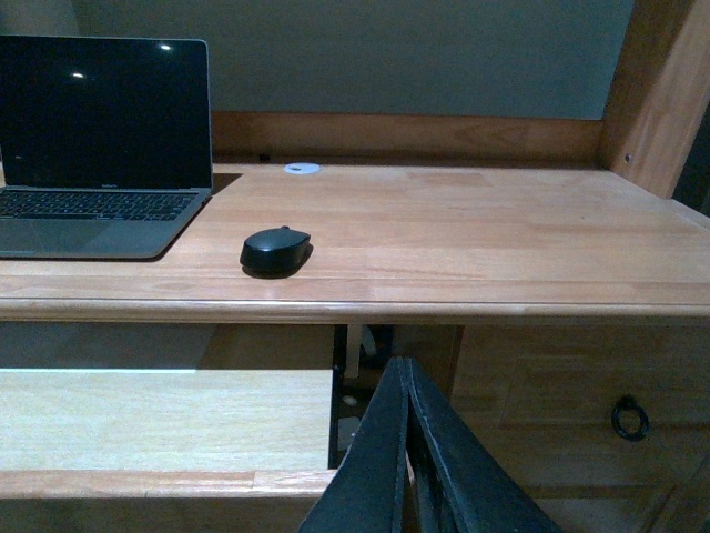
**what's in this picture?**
An open laptop with a dark screen and a black mouse sit on a light wooden desk, with an open drawer or tray below, a panel with a dark ring pull on the right, and a dark pointed gripper at the bottom.

**Measure the straight-line distance from the mouse at x=275, y=249 to the spot at pixel x=494, y=195. Roughly is fine.**
38 centimetres.

**depth from camera for the mouse at x=275, y=249
Roughly is fine.**
43 centimetres.

**Check which of the spot at pixel x=173, y=416 and the spot at pixel x=494, y=195 is farther from the camera.**
The spot at pixel x=494, y=195.

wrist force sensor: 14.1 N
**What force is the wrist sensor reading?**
14.1 N

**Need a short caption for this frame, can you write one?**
A laptop and a black mouse on a wooden desk with a pull-out drawer or tray below.

